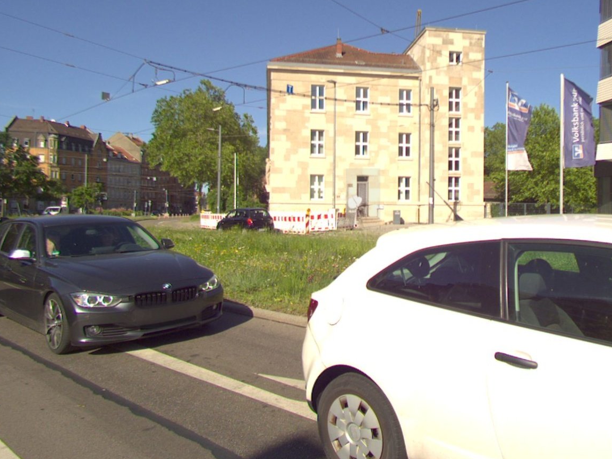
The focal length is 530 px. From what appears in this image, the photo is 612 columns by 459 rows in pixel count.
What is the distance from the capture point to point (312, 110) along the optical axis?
4634cm

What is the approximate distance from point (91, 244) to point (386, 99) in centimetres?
3717

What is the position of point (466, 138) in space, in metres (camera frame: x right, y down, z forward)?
(12.92, -7.10, 41.43)

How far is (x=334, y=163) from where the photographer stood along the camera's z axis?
4221cm

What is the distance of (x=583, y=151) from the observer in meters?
21.7

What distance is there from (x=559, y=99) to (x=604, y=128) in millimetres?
14089

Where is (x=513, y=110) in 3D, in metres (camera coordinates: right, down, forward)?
(9.66, -5.37, 23.64)

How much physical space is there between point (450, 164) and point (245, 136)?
30.4m

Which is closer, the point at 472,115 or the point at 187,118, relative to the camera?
the point at 472,115

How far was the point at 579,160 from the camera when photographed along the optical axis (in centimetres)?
2178

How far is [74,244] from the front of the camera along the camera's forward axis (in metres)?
8.43

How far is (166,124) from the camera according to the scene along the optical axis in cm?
6570

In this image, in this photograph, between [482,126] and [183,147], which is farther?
[183,147]

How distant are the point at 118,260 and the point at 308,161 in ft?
120

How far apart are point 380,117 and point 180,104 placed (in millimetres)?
35658

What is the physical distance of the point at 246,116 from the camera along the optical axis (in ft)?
229

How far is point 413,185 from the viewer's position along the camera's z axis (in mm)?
42786

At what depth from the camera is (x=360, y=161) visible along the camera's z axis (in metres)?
42.4

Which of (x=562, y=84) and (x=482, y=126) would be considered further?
(x=482, y=126)

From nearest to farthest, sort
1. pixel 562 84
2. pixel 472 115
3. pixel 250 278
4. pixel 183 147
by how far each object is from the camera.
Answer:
pixel 250 278 < pixel 562 84 < pixel 472 115 < pixel 183 147

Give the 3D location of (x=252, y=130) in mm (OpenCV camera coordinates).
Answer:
(-6862, -12623, 70012)

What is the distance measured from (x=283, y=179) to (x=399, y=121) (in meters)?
10.5

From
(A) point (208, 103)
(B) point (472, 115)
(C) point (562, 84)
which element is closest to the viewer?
(C) point (562, 84)
